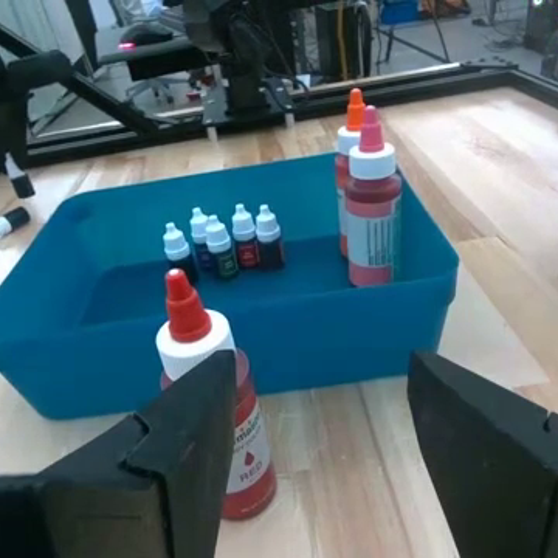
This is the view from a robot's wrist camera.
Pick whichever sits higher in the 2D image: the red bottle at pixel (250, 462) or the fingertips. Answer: In the 2D image, the fingertips appear higher than the red bottle at pixel (250, 462).
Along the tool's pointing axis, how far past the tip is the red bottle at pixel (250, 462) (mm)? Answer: 72 millimetres.
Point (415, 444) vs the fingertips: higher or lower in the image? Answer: In the image, point (415, 444) appears lower than the fingertips.
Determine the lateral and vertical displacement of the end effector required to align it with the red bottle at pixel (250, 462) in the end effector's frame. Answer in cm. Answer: To center the red bottle at pixel (250, 462) on the tool axis, the gripper moves 2.1 centimetres to the left and 8.7 centimetres down.
